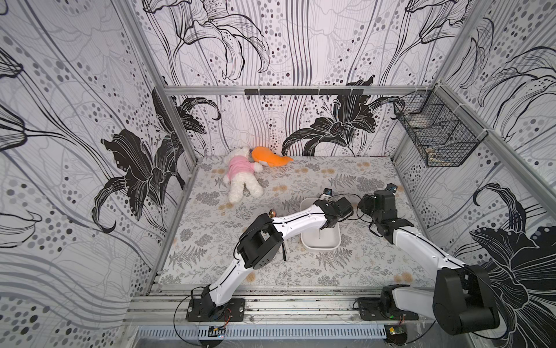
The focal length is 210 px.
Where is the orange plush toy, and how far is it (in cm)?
(262, 154), 116.9 cm
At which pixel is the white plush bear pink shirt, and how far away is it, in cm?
(240, 172), 104.7 cm
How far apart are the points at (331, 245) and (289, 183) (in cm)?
38.5
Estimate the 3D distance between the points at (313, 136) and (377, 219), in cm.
61.1
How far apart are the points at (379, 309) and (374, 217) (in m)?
0.32
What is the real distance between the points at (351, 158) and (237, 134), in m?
0.67
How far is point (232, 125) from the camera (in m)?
1.10
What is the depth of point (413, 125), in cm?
92.7
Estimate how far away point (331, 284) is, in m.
0.81
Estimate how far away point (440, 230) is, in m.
0.93
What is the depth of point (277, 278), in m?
0.83
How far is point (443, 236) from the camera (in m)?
0.91
